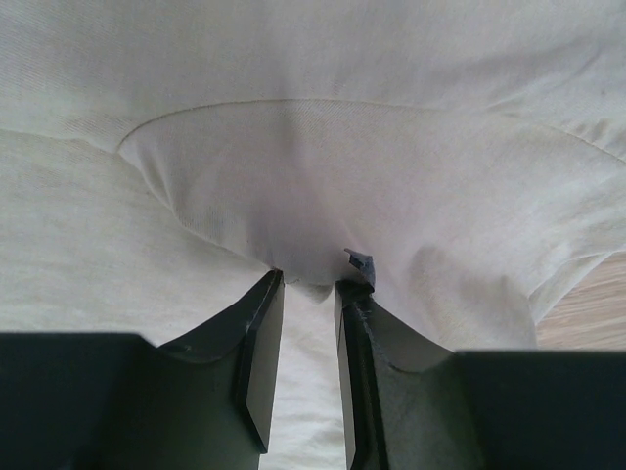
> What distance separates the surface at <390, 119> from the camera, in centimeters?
13.0 cm
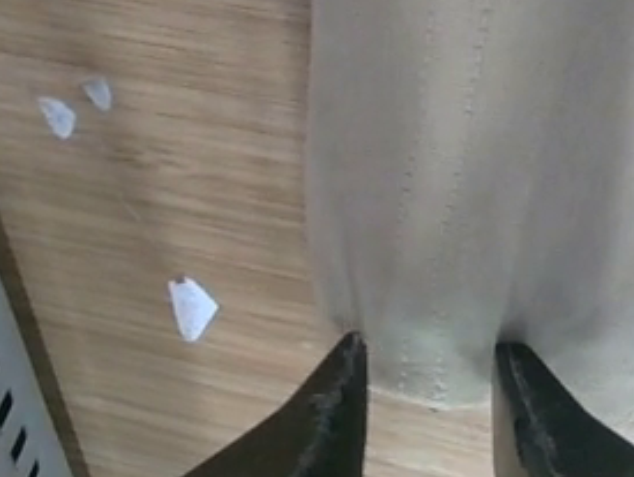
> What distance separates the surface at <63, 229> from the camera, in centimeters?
16.7 cm
